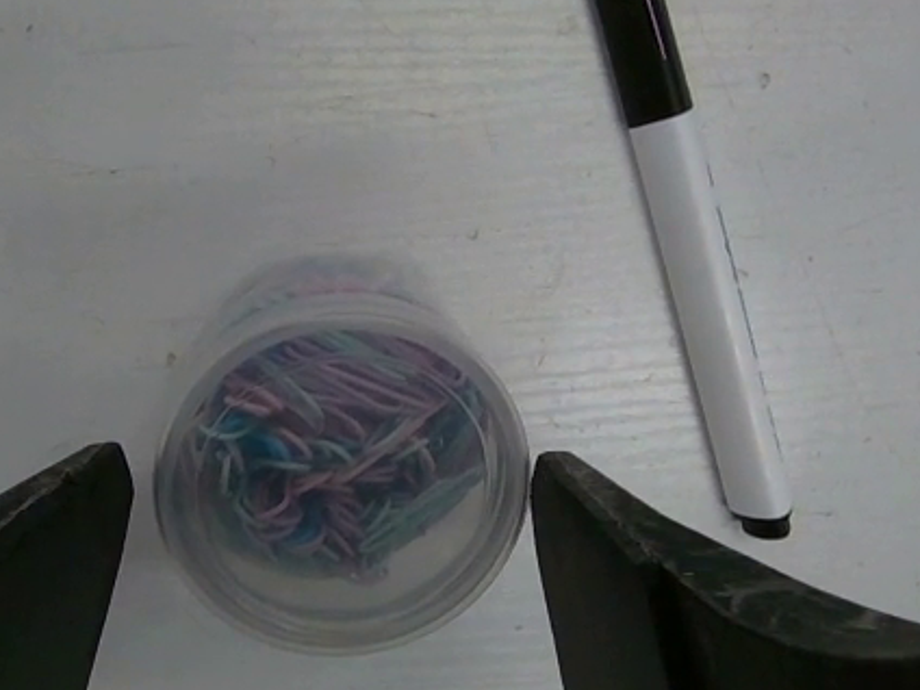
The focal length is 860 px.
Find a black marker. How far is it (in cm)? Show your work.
Position in the image: (699, 257)
Edges: (659, 257), (726, 239)
Apparent size = √((726 - 659)² + (257 - 239)²) = 69 px
Physical size ≈ 1.3 cm
Depth = focal length × physical size / apparent size = 860 × 1.3 / 69 = 16.2 cm
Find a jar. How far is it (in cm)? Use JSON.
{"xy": [343, 487], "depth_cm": 14.7}
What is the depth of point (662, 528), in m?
0.104
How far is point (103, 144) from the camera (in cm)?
16.9
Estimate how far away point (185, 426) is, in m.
0.141
